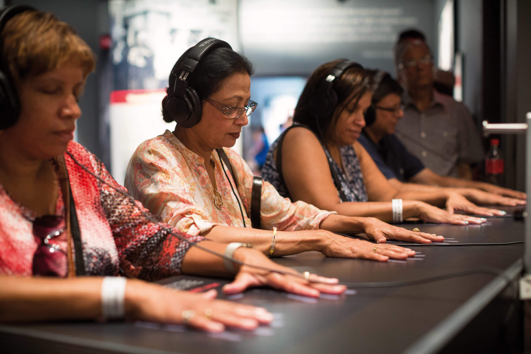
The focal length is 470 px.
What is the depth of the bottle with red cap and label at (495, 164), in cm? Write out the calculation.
Endpoints: (494, 138), (494, 184)
Physical size ≈ 30.6 cm
Size in pixels = 184 - 138 = 46 px
Depth = focal length × physical size / size in pixels = 470 × 30.6 / 46 = 312.7 cm
